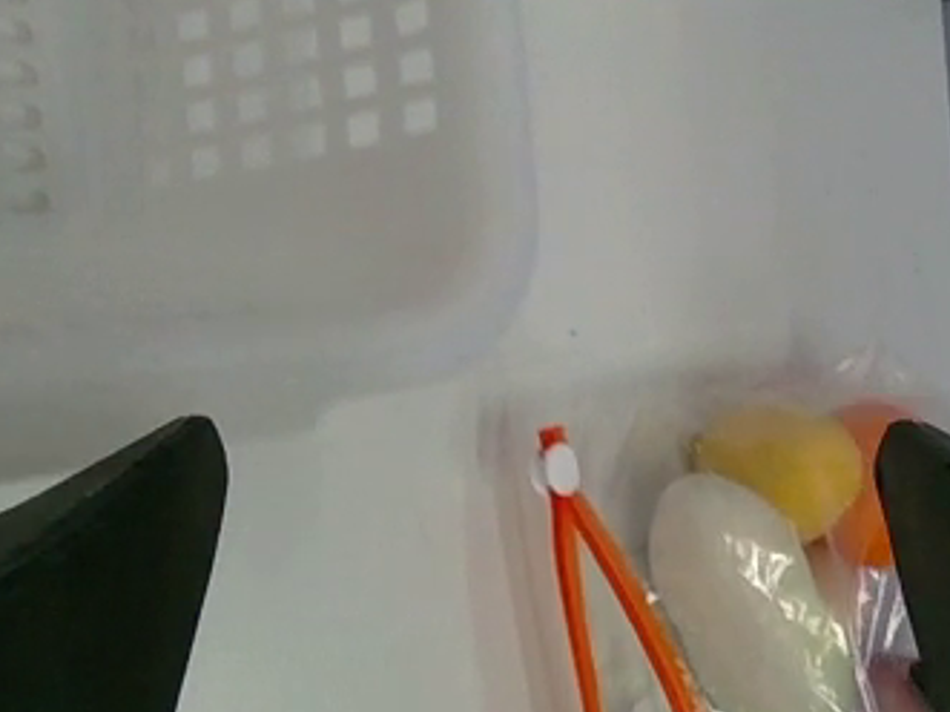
Query: Which direction, right or left, would a robot push the basket @ (150, 136) to get it to the white radish?
Options: right | left
Result: right
Query: Toward the orange ball: must the basket @ (150, 136) shift left or right in the frame?
Options: right | left
Result: right
Query: To drag the basket @ (150, 136) across to the orange ball, does it go up or down in the image?
Options: down | up
Result: down
Query: Tell me whether the basket @ (150, 136) needs to go down or up in the image to reach the white radish.
Options: down | up
Result: down
